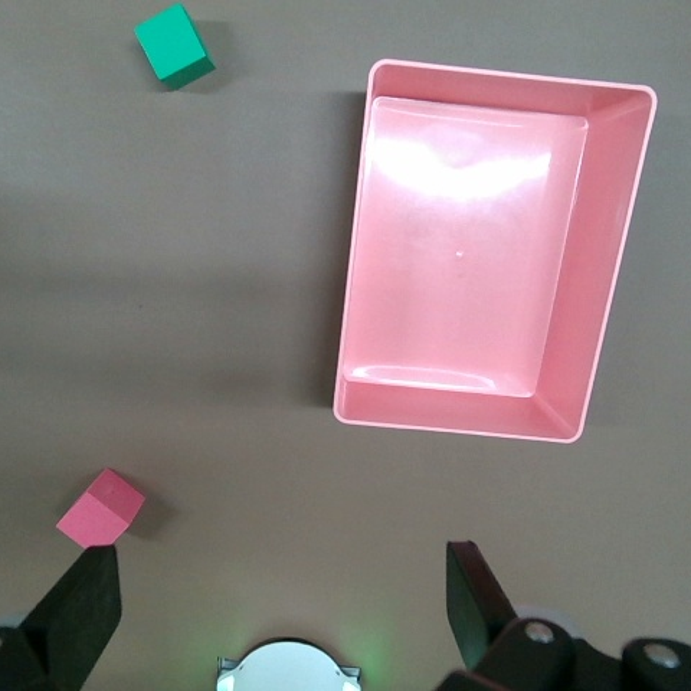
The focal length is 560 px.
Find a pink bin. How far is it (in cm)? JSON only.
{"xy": [500, 176], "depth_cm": 56.9}
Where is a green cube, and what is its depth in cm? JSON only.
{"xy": [167, 36], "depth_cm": 49.4}
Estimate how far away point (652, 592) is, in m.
0.695
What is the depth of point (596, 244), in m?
0.532
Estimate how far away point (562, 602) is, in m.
0.701
